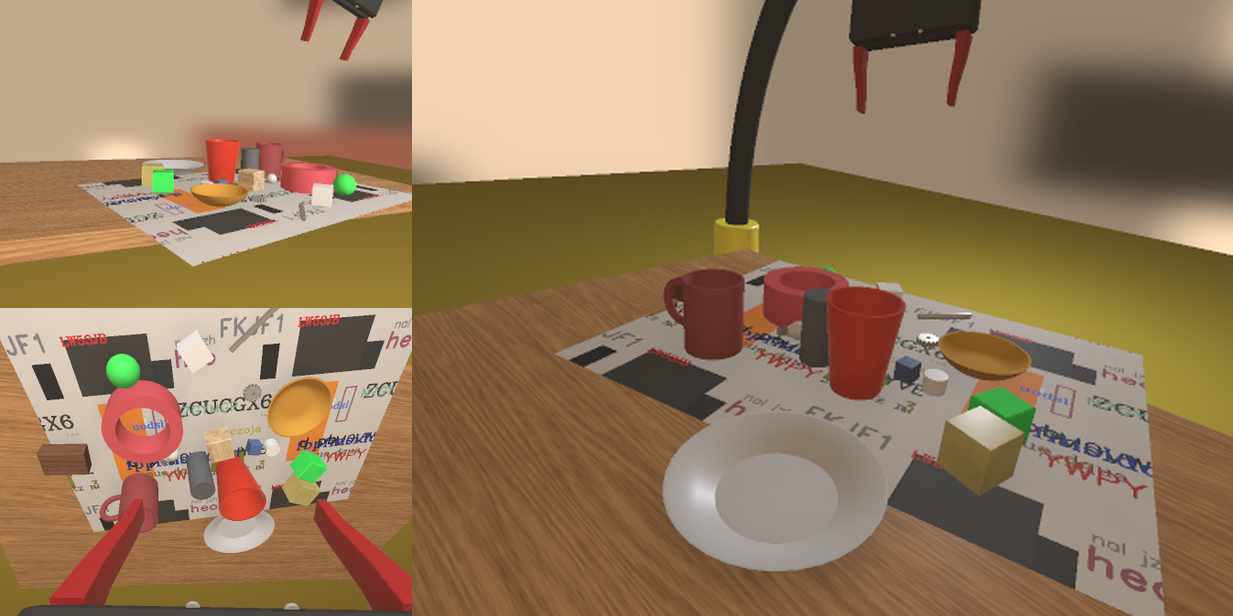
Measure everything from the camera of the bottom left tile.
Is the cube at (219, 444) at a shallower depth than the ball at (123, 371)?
No
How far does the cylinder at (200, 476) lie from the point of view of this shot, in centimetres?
~43.0 centimetres
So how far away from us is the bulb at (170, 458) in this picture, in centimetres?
~45.3 centimetres
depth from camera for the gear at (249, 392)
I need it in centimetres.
~41.5 centimetres
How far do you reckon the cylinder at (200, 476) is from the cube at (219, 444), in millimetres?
~59 millimetres
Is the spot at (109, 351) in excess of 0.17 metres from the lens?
Yes
